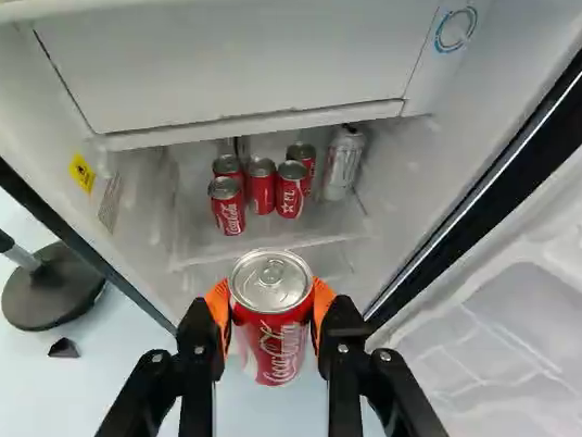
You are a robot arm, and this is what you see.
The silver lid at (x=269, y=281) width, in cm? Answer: Roughly 5.4 centimeters.
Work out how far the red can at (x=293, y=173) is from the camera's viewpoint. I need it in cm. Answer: It's 42.7 centimeters away.
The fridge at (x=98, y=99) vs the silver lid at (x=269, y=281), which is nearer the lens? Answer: The silver lid is closer to the camera.
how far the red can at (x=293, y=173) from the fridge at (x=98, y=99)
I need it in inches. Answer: roughly 11.1 inches
